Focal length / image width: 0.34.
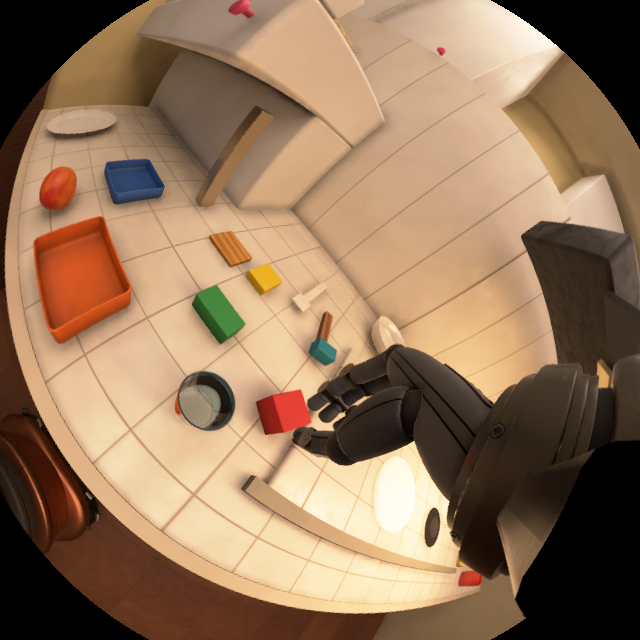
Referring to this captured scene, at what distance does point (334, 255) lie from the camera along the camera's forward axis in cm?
68.2

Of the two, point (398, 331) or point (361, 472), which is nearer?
point (361, 472)

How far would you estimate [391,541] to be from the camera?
0.861 ft

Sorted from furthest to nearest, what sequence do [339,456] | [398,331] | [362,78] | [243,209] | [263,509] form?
[398,331] → [243,209] → [362,78] → [263,509] → [339,456]

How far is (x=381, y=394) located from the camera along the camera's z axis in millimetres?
79

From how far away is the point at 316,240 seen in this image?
0.682 m

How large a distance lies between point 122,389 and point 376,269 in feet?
2.181

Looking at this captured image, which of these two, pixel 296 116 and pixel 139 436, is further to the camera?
pixel 296 116

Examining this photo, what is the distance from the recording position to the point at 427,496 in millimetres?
412

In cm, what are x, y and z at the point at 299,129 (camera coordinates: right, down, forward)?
(-4.2, -39.0, 32.6)

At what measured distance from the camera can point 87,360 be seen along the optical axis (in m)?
0.141

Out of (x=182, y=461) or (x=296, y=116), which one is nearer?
(x=182, y=461)

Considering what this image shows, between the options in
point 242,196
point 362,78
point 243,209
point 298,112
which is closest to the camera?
point 362,78

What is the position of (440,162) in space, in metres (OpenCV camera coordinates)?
(0.332, -0.433, 0.427)

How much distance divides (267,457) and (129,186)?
1.757 ft

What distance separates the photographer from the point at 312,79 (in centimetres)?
19.6

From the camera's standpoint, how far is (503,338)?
544 millimetres

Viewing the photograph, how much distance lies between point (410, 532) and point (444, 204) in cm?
84.4

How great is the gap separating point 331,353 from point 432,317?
0.417m

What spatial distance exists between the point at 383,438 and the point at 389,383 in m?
0.064

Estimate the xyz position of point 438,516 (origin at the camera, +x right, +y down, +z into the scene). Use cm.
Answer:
(35.2, 58.4, 39.1)

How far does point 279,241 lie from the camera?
0.525 m

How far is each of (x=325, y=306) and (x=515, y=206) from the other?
0.626 m
